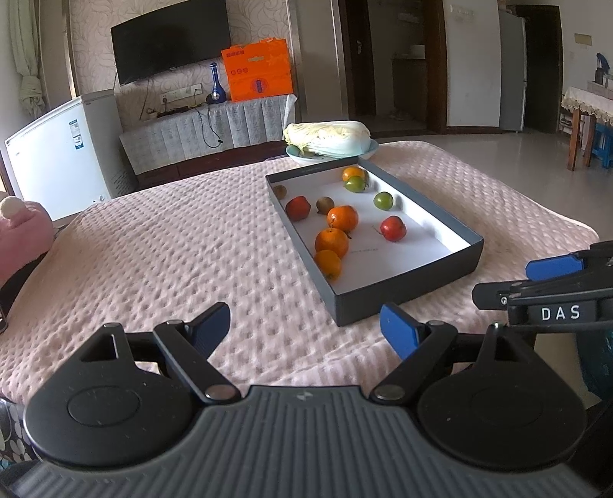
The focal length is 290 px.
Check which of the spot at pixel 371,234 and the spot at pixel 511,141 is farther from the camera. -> The spot at pixel 511,141.
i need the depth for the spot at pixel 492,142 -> About 2.35 m.
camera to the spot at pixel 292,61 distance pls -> About 1.89 m.
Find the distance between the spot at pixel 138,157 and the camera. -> About 1.70 m.
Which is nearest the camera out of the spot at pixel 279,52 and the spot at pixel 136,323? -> The spot at pixel 136,323.
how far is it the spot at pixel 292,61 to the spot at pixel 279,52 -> About 0.47 m.
